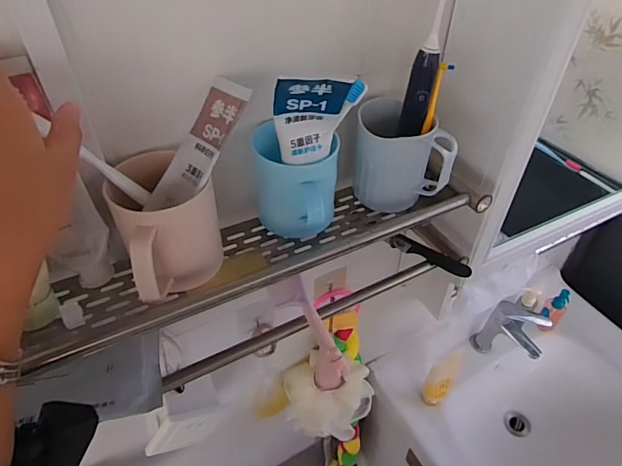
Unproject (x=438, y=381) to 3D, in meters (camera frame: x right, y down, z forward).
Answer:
(0.259, 0.300, 0.862)

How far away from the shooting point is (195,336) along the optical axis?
0.59m

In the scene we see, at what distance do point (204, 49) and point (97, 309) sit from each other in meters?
0.31

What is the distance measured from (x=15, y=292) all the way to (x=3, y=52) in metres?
0.18

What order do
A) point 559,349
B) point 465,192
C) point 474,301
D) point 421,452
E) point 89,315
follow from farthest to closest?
point 559,349 → point 421,452 → point 474,301 → point 465,192 → point 89,315

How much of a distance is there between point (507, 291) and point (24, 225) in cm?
73.6

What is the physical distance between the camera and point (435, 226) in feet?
1.89

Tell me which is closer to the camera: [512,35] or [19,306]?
[19,306]

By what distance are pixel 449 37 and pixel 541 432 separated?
0.91 m

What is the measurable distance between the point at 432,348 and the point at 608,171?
0.62 metres

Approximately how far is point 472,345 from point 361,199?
67.5 centimetres

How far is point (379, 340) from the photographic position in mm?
909

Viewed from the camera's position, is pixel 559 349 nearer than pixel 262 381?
No

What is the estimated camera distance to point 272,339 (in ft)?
1.49

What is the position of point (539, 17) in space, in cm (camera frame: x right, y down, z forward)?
(21.1, -19.8, 38.6)

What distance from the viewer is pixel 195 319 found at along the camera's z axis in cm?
59.1

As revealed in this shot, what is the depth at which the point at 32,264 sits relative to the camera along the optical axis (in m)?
0.25

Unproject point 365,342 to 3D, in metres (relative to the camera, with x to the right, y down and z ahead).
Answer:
(0.114, 0.228, 0.904)

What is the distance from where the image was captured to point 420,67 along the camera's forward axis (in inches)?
16.87

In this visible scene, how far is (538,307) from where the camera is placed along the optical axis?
100.5 centimetres

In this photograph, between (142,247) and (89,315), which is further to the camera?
(89,315)

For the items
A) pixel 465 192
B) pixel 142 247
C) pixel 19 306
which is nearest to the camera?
pixel 19 306

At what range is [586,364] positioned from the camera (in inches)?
37.94
